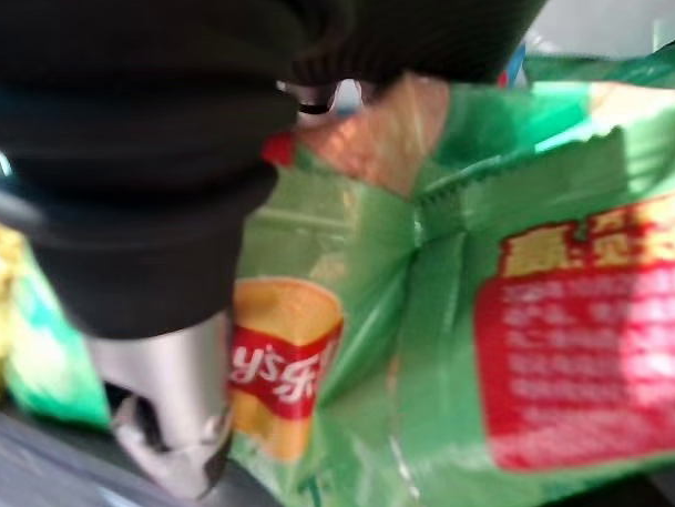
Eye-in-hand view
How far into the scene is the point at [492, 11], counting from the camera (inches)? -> 2.8
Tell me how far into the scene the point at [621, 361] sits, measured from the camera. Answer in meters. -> 0.065
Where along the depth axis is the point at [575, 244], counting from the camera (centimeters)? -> 7.6
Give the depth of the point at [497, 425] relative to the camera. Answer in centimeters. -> 7.0
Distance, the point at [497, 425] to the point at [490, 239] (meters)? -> 0.043
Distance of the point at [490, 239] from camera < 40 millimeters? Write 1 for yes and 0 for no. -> 0
